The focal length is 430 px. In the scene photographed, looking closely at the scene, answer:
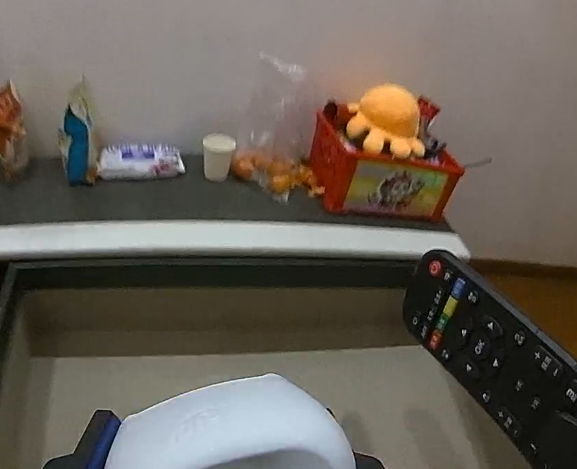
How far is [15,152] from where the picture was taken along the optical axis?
81.5 cm

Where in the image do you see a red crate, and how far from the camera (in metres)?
(386, 172), 0.940 metres

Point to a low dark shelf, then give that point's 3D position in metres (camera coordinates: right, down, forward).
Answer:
(192, 200), at (-0.203, -0.075, 0.897)

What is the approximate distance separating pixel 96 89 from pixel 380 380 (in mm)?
909

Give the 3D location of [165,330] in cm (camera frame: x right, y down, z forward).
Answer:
(-7.0, 5.4, 23.3)

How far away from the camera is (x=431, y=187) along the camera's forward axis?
0.994 metres

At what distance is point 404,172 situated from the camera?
0.950 m

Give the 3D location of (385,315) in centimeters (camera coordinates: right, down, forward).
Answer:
(6.5, 5.1, 27.4)

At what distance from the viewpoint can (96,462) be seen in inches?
3.01

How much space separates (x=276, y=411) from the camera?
0.248 ft

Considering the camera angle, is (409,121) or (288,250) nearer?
(288,250)

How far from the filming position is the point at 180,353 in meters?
0.233

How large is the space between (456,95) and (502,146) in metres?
0.278

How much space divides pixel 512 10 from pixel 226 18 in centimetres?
79.0

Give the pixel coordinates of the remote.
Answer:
(510, 359)

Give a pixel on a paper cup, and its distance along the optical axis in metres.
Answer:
(219, 157), 0.951 metres

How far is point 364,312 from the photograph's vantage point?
0.876ft

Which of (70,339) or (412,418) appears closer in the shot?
(70,339)

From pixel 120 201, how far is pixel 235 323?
69.2cm

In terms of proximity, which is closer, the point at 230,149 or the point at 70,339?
the point at 70,339

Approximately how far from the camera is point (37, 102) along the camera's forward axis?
0.853 metres
